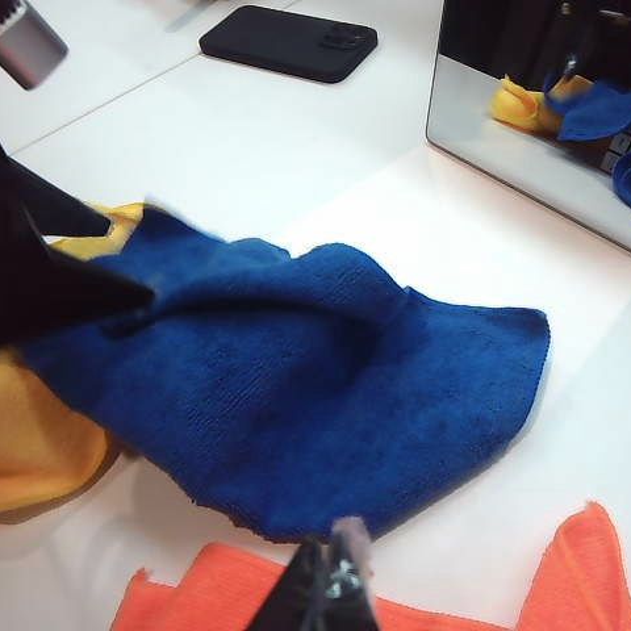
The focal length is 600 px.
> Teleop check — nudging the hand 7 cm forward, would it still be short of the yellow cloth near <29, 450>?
yes
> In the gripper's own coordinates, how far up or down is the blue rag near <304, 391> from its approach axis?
Move 4.0 in down.
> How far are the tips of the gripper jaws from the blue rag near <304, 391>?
Around 7.8 in to the blue rag near <304, 391>.
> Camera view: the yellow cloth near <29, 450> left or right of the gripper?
Left for the yellow cloth near <29, 450>.
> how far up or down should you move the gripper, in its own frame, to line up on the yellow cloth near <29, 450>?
You'd move 5.2 in down.
